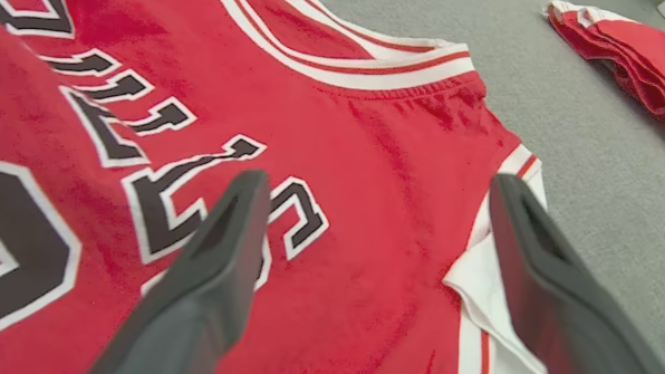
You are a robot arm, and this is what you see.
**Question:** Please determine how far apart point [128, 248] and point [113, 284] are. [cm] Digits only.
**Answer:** 1.0

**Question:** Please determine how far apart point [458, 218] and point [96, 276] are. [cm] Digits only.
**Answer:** 14.6

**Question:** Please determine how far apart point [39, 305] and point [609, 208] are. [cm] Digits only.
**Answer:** 29.9

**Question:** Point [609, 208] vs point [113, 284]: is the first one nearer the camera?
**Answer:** No.

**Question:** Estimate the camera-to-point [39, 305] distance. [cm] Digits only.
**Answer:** 14.1

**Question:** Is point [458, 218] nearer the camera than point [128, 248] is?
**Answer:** No.

